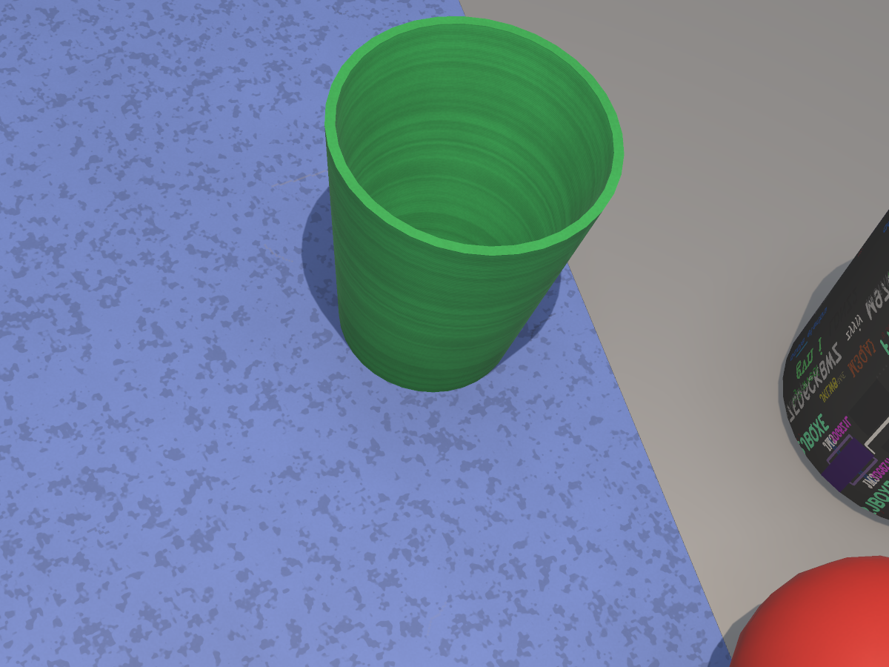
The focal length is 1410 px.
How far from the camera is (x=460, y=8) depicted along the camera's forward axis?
22.15 inches

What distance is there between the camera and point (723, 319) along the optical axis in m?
0.503

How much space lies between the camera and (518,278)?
15.60 inches

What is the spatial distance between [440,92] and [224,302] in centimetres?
10.4

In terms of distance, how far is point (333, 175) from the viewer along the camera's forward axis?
39.5cm

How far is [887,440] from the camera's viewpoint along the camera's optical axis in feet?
1.427

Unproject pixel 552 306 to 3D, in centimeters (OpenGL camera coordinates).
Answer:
(3.8, 1.0, -49.5)

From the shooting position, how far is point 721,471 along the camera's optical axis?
0.471m

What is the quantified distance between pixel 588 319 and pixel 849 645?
164 mm

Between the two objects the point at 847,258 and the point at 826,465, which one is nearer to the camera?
the point at 826,465

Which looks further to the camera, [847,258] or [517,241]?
[847,258]

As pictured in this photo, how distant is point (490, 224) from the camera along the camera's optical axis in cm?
47.9

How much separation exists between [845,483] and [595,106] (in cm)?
15.3

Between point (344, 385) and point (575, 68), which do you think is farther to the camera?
point (344, 385)

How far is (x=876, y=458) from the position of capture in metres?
0.444

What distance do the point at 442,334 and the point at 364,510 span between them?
63 mm

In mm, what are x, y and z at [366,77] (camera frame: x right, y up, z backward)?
(-23, 76, -416)
